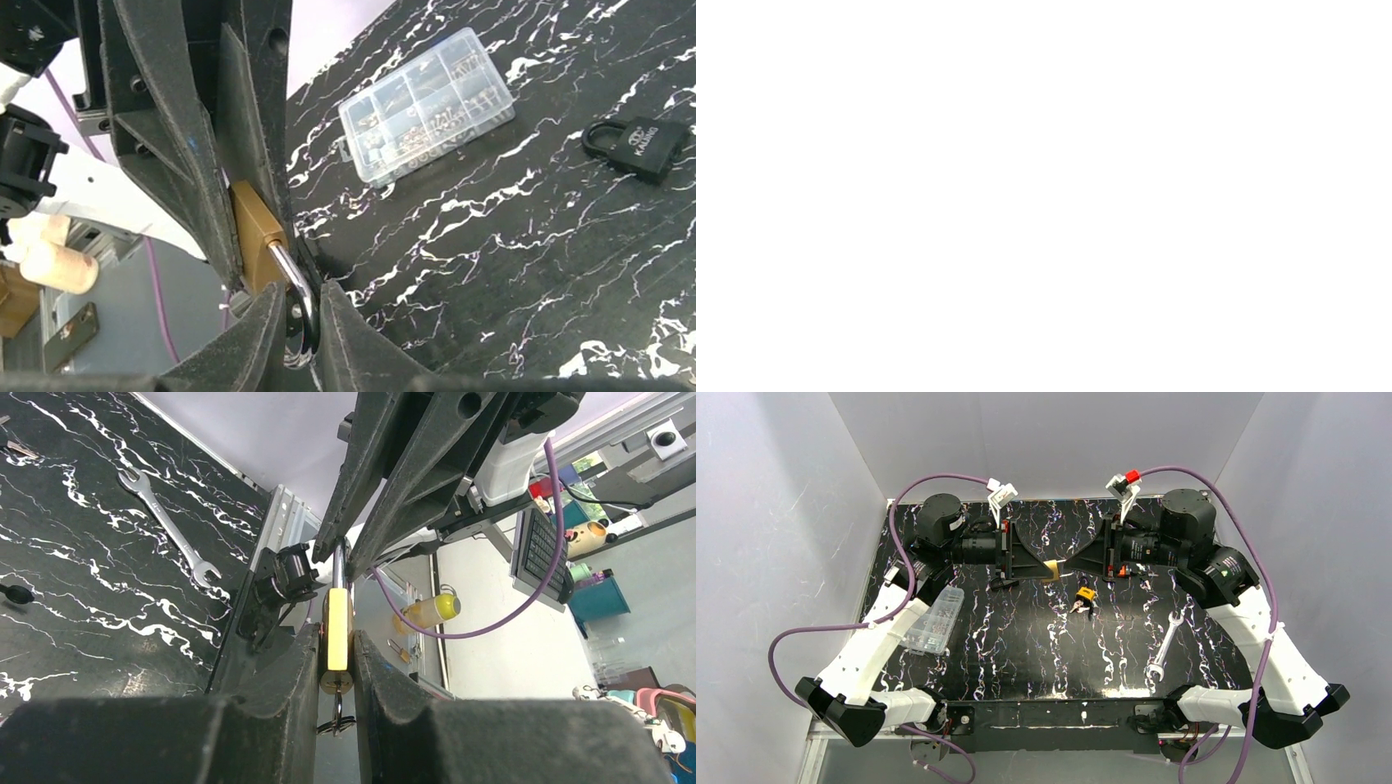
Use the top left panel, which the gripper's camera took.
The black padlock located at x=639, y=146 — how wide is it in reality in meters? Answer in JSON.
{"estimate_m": 0.056}
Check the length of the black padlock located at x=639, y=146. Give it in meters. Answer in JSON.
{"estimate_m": 0.087}
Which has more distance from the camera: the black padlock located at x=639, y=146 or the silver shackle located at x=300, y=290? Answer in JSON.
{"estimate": "black padlock"}
